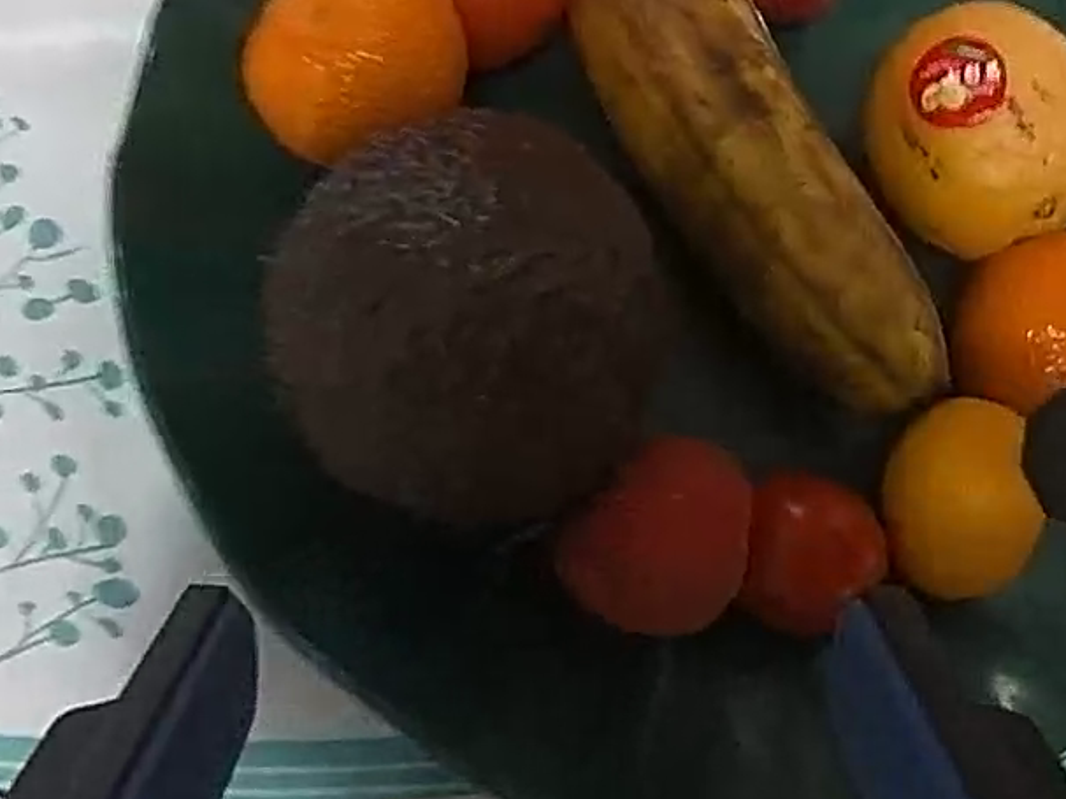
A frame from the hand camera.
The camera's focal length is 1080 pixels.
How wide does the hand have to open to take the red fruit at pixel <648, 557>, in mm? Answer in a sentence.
From the image, the width of the red fruit at pixel <648, 557> is estimated at 32 mm.
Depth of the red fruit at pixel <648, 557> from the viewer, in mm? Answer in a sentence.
The depth of the red fruit at pixel <648, 557> is 162 mm.
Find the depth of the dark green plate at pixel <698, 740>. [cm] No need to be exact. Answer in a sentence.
Relative to the camera, the dark green plate at pixel <698, 740> sits at a depth of 17 cm.
